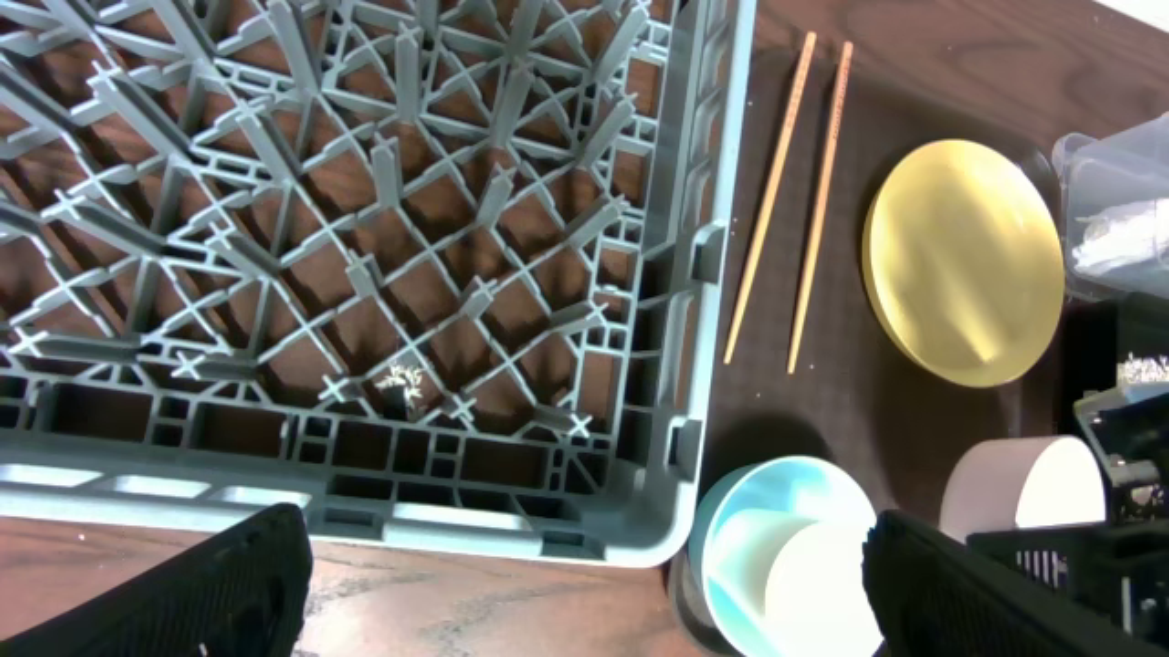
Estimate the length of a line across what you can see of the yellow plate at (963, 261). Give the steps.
Real span ~ 18.3 cm
Edges: (962, 141), (962, 384)
Span in pixels = 384 - 141 = 243 px
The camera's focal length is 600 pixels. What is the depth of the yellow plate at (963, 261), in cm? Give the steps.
Distance from the camera = focal length * real span / span in pixels = 600 * 18.3 / 243 = 45.2 cm
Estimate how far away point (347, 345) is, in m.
0.327
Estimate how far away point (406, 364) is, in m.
0.331
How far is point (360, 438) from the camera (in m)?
0.316
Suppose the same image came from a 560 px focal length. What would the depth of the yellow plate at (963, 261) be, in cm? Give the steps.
Distance from the camera = focal length * real span / span in pixels = 560 * 18.3 / 243 = 42.2 cm
